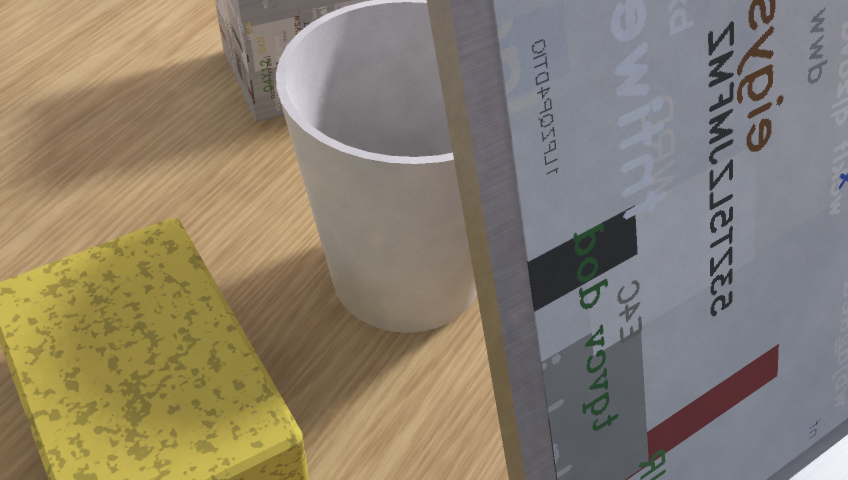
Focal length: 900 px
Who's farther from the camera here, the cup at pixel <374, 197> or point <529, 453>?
The cup at pixel <374, 197> is deeper.

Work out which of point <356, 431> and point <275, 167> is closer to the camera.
Point <356, 431> is nearer.

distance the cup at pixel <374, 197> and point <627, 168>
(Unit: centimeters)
10.1cm or so.

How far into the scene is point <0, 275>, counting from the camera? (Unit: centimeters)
It's roughly 36.3cm from the lens.

